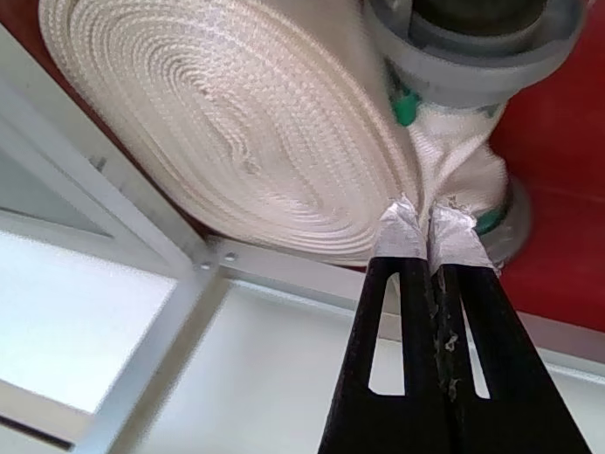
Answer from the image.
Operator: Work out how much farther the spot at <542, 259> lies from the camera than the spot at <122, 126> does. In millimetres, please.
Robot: 98
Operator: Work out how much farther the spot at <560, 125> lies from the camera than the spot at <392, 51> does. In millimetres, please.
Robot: 148
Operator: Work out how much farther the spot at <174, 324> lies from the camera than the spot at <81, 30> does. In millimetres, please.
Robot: 153
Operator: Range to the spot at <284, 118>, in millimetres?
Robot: 310
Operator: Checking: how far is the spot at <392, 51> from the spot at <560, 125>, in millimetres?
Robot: 215
